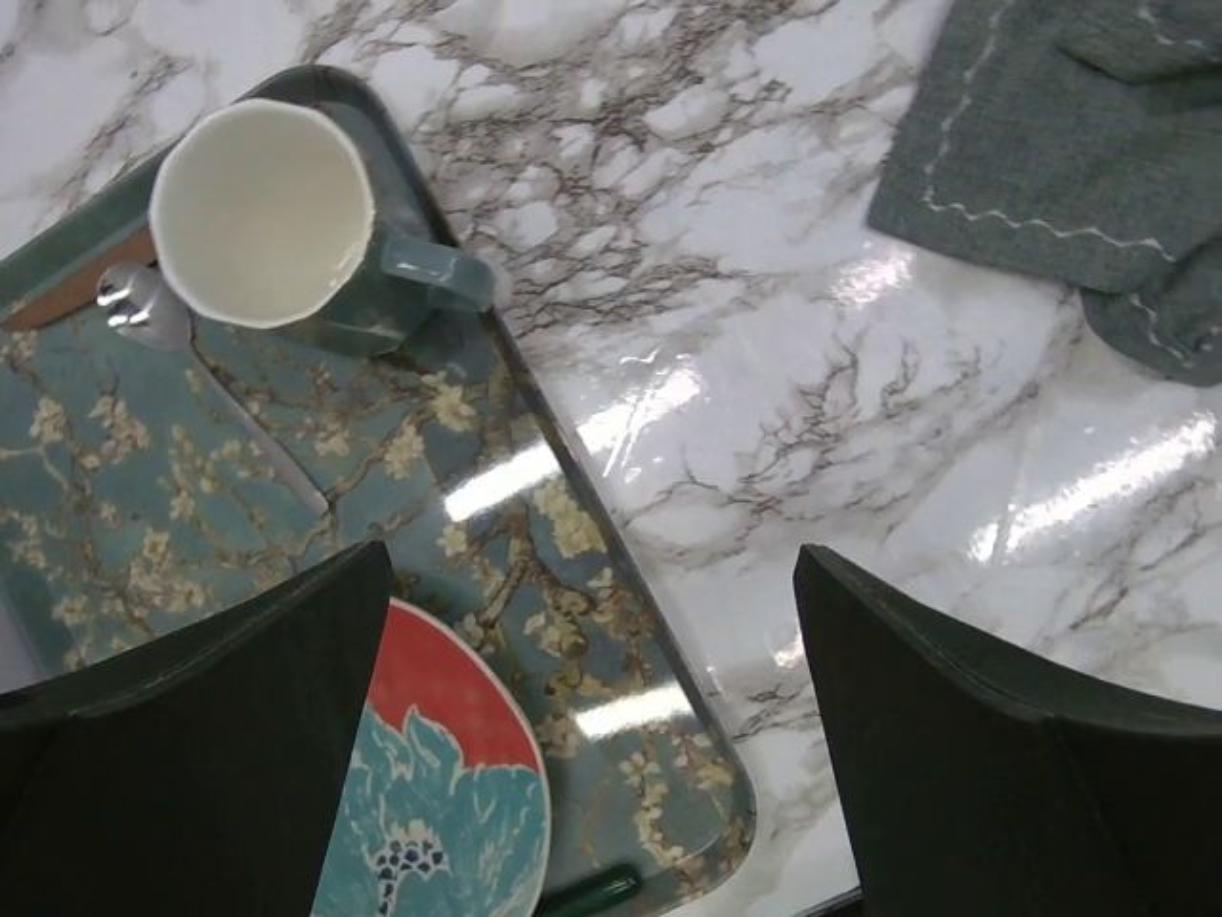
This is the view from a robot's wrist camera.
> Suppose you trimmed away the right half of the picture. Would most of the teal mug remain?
Yes
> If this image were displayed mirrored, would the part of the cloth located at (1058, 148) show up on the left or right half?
Left
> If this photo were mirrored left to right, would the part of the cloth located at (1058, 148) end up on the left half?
Yes
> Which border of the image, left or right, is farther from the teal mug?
Right
